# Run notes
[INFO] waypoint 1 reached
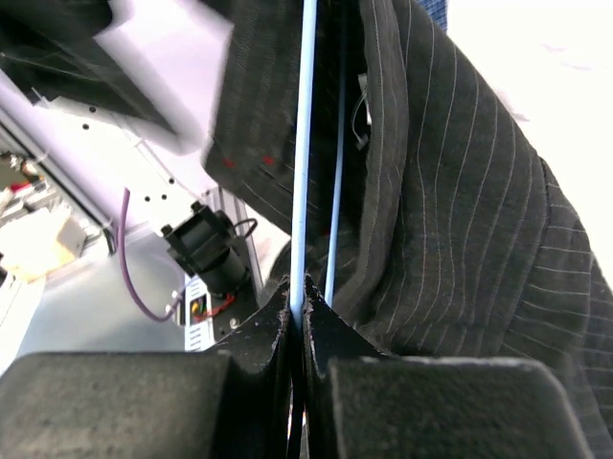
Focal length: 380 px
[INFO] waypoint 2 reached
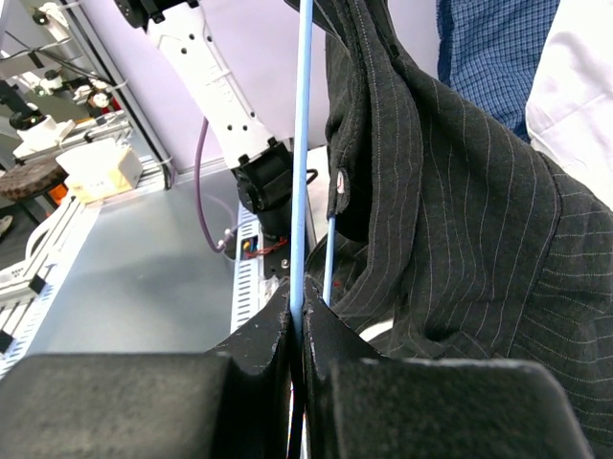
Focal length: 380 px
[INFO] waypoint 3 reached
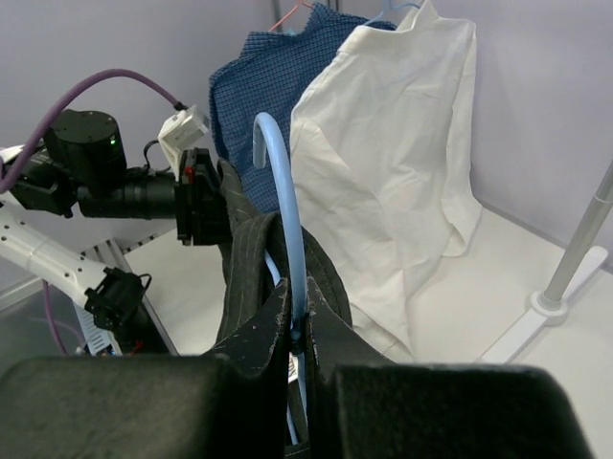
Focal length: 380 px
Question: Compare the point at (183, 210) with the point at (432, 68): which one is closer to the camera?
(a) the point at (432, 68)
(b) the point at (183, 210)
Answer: b

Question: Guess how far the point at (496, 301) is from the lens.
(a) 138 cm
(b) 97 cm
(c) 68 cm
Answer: c

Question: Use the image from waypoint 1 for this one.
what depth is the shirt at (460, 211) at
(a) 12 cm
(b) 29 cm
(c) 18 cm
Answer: c

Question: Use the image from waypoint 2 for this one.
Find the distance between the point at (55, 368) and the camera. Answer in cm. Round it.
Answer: 3 cm

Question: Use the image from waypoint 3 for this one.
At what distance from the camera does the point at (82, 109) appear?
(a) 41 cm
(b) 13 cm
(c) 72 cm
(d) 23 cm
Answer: c

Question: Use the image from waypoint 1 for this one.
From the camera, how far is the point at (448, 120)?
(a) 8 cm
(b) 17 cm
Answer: b

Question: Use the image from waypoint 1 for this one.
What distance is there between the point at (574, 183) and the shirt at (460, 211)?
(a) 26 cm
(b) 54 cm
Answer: a

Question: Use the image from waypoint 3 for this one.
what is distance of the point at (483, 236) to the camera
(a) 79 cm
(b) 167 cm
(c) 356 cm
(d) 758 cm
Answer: a

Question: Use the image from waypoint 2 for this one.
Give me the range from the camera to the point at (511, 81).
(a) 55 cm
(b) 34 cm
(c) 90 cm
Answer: a

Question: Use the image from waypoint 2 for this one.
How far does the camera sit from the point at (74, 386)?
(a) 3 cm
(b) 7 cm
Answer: a

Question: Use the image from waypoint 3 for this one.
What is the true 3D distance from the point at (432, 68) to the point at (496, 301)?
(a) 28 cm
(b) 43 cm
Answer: b

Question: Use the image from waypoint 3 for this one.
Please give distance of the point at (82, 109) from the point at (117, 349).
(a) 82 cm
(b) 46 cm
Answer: b

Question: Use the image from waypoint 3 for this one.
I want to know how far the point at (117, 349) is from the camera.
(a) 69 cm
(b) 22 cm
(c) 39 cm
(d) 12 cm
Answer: a

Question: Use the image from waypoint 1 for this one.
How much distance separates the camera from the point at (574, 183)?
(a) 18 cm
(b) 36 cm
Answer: b

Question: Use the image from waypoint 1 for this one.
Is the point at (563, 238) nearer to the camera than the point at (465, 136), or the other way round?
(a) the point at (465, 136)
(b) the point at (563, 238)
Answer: a

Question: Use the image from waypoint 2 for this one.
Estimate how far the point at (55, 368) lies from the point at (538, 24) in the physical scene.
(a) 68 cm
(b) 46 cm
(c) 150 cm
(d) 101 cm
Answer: a

